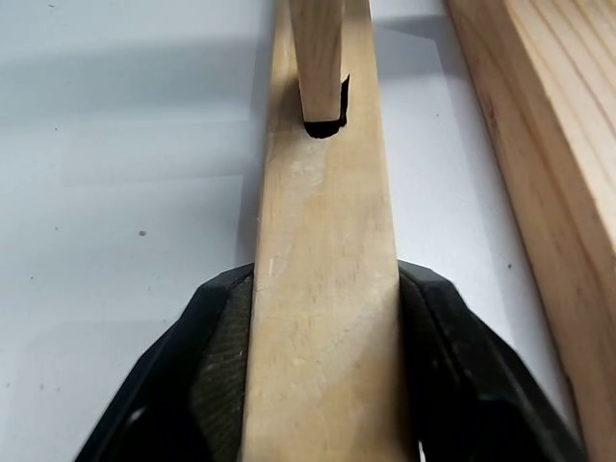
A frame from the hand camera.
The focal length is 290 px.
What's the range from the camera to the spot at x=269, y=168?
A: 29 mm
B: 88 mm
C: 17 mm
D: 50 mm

B

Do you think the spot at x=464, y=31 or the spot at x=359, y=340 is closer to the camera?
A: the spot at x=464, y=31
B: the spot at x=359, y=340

B

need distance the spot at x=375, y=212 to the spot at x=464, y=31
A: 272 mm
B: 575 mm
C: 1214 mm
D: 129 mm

D

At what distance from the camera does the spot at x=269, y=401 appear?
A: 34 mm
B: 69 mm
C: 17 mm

B

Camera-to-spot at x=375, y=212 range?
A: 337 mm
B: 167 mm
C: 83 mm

C

